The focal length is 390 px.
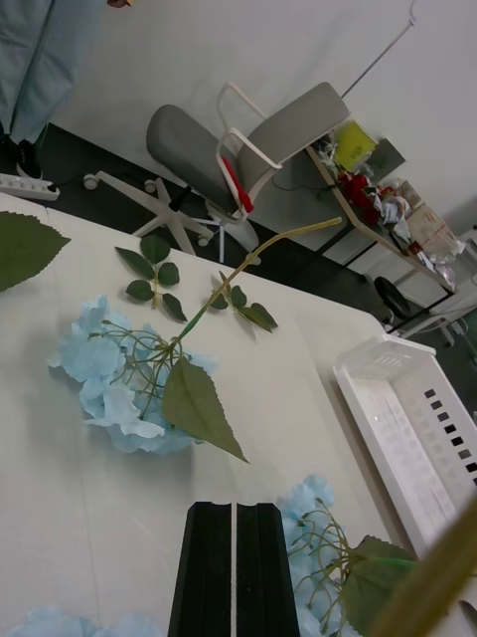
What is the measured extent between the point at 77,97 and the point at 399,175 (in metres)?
2.13

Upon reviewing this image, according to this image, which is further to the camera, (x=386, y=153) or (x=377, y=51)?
(x=386, y=153)

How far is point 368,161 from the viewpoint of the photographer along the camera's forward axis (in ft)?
8.30

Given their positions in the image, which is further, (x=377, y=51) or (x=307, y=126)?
(x=377, y=51)

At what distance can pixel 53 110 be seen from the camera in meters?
1.47

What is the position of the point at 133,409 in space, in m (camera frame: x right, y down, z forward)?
(-0.083, 0.073, 0.314)

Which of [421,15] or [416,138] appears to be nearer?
[421,15]

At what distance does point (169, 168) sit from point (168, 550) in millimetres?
1425

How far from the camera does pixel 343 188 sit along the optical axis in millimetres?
2050

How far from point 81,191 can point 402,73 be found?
1.83 m

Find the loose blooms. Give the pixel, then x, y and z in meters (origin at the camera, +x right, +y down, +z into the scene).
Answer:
[128,388], at (-0.091, 0.059, 0.329)

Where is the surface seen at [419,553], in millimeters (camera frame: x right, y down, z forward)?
(252, 323, 529)

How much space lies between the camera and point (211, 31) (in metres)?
1.71

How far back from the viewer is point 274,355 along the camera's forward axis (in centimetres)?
60.8

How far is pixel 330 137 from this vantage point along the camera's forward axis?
2282 millimetres

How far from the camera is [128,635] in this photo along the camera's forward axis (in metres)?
0.20

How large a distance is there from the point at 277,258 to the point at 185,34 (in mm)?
1466

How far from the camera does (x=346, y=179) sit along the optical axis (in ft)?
6.83

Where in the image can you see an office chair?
[258, 139]
